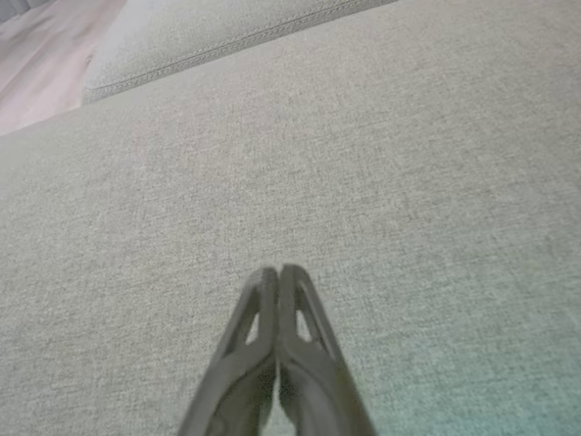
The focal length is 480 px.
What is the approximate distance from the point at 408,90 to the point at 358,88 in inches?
1.09

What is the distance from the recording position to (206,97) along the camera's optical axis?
0.308 m

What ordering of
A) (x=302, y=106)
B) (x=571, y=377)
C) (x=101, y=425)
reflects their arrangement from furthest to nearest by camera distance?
(x=302, y=106) → (x=101, y=425) → (x=571, y=377)

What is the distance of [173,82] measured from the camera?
36.5cm

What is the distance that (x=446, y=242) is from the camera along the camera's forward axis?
6.46 inches

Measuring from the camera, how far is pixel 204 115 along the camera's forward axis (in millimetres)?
287

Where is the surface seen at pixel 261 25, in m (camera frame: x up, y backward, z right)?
(0.210, -0.537, -0.032)

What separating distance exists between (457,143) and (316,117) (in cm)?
7.4

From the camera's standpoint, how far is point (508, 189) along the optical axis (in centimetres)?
17.4

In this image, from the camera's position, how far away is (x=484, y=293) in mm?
147

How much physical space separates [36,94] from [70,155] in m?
1.764

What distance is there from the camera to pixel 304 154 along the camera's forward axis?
22.4 centimetres

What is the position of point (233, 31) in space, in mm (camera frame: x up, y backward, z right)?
(206, -543, -63)

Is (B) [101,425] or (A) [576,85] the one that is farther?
(A) [576,85]

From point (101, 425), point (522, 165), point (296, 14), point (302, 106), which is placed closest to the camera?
point (101, 425)

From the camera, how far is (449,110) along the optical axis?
8.60 inches

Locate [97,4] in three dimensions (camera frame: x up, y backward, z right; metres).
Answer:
(1.223, -2.773, -1.105)

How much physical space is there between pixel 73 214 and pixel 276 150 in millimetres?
108

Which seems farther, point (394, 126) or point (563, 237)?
point (394, 126)

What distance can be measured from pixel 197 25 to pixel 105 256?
0.428m

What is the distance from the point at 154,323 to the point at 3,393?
0.202 ft

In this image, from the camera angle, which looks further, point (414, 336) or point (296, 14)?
point (296, 14)

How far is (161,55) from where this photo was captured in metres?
0.557
